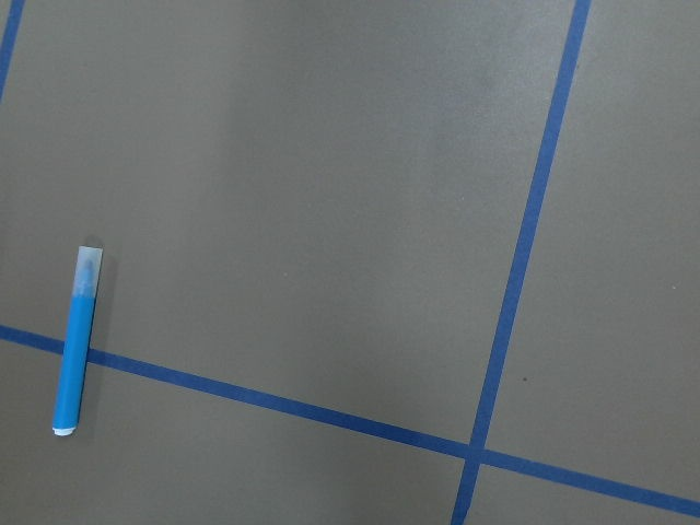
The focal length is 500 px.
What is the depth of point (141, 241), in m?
0.362
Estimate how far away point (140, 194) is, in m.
0.363
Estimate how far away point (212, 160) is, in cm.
36.1
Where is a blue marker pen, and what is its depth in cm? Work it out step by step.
Position in the image: (73, 361)
Endpoints: (63, 436), (91, 247)
Apparent size = sqrt((91 - 63)^2 + (436 - 247)^2) = 191 px
Physical size ≈ 13.2 cm
Depth = focal length * physical size / apparent size = 500 * 13.2 / 191 = 34.6 cm
